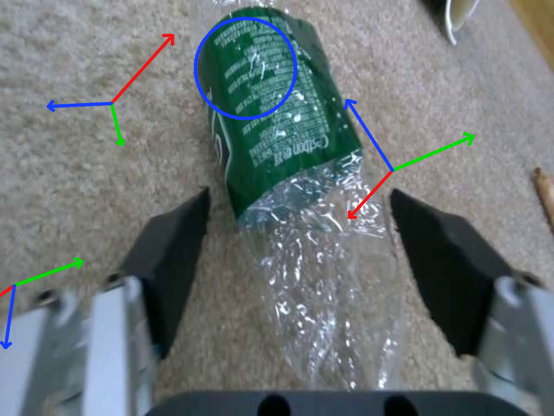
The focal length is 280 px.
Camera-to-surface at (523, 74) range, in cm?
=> 39.9 centimetres.
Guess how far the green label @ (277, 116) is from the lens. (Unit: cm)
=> 12.2 centimetres.
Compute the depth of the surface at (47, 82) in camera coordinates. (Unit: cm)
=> 12.2 centimetres.
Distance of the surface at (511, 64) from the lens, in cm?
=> 39.0 centimetres.
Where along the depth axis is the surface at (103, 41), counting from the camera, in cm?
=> 14.0 centimetres.
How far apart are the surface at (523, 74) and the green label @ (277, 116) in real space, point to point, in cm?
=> 45.9 centimetres.
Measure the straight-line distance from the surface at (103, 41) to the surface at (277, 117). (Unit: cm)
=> 9.5 centimetres.
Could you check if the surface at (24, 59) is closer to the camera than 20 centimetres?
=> Yes.
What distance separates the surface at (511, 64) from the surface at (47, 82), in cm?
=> 51.4 centimetres.
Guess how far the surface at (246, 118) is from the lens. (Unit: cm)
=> 12.4 centimetres.
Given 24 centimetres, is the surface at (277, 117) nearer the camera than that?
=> Yes.
